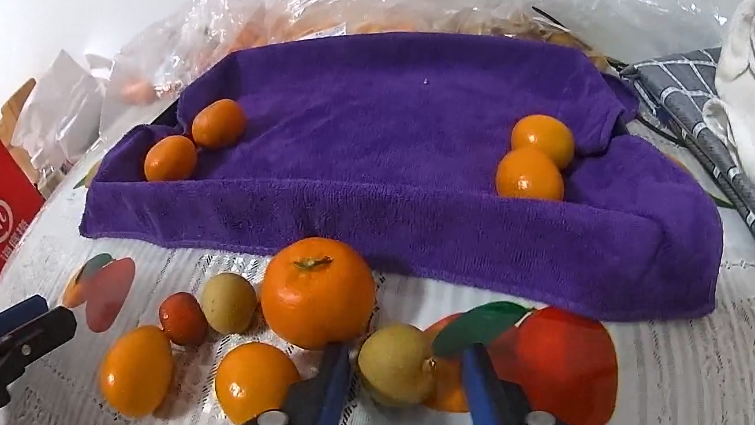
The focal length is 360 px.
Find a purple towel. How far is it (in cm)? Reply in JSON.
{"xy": [399, 146], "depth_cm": 20.4}
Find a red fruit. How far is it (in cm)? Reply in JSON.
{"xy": [183, 318], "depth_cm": 12.8}
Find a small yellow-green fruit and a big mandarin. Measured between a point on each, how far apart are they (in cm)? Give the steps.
Small yellow-green fruit: at (396, 372), depth ≈ 10.7 cm
Big mandarin: at (318, 294), depth ≈ 11.2 cm
Gap across the image ≈ 3.4 cm
Depth gap = 11.2 - 10.7 = 0.5 cm
Straight-line distance = √(gap across the image² + depth gap²) = √(3.4² + 0.5²) = 3.4 cm
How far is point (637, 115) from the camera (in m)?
0.229
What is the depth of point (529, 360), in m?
0.125
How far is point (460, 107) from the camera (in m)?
0.229
